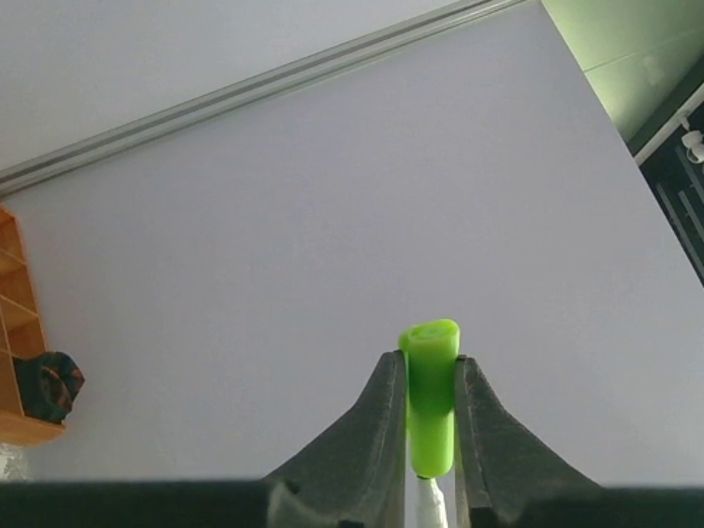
Q1. Tell me the distance from the camera to the surface at column 43, row 424. Answer in millimetres. Answer in JSON.
A1. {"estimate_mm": 794}

Q2. Checking: how far is the surface at column 216, row 155 from the surface at column 688, row 208? Answer in millimetres. Answer in JSON.
A2. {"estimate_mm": 2335}

Q3. Give the depth of the surface at column 216, row 155 relative to the camera. Answer in millimetres. Answer in JSON.
A3. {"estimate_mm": 980}

Q4. Are the camera and the surface at column 422, row 153 separated by more than 2000 millimeters? Answer in JSON.
A4. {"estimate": false}

Q5. Could you figure out which of the surface at column 583, row 351 and the surface at column 688, row 208 is farther away? Answer in JSON.
A5. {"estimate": "surface at column 688, row 208"}

Q6. How far does the surface at column 458, row 243 lie from the point of view of this shot? Answer in millimetres. Answer in JSON.
A6. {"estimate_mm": 913}

